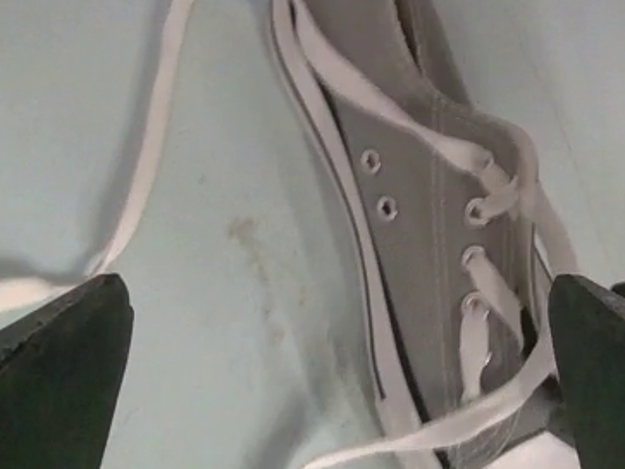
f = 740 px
**How far does the camera sit from the spot at 112,443? Report lengths in m.**
Around 0.251m.

**How far does the camera sit from the spot at 603,412? Report lengths in m.**
Around 0.115m.

**How far does the camera sit from the spot at 495,123? Report lengths in m.**
Around 0.249m.

**How far does the camera sit from the spot at 50,49? Report lengths in m.**
Around 0.257m.

**How far does the camera sit from the spot at 245,380? Report lengths in m.**
Around 0.272m.

**How far does the camera sit from the spot at 319,178? Report lengths in m.**
Around 0.293m.

